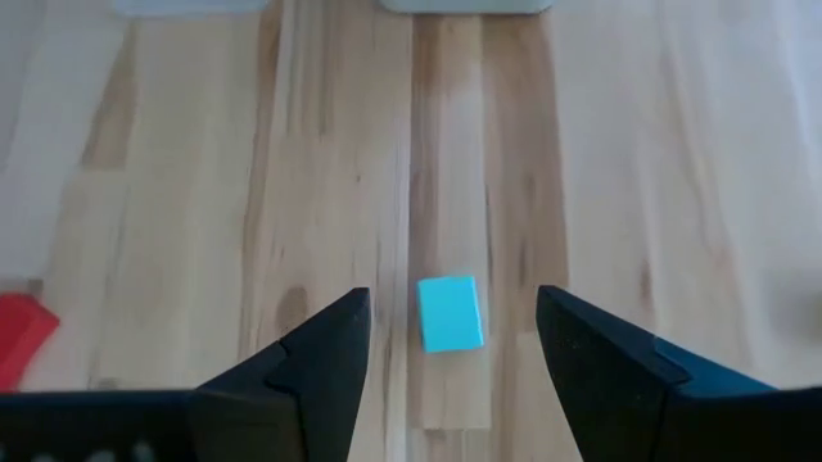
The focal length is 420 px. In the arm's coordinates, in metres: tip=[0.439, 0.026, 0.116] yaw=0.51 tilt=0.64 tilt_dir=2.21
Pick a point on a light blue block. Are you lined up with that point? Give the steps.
Light blue block: at (450, 302)
Going straight down, the gripper lands at: (460, 324)
Gap right in the image ≈ -0.005 m
Gap up in the image ≈ 0.012 m
Image right, in the arm's axes = (cos(yaw), sin(yaw)) = (cos(0.51), sin(0.51)) = (0.873, 0.488)
Image up, in the arm's axes = (-sin(yaw), cos(yaw)) = (-0.488, 0.873)
Move = gap right × image right + gap up × image up = -0.005 × (0.873, 0.488) + 0.012 × (-0.488, 0.873) = (-0.010, 0.008) m
Target = tip + move = (0.439, 0.026) + (-0.010, 0.008) = (0.429, 0.034) m
Distance to move = √((-0.010)² + 0.008²) = 0.013 m
Lined up (within 0.02 m)? 0.013 < 0.02, so yes
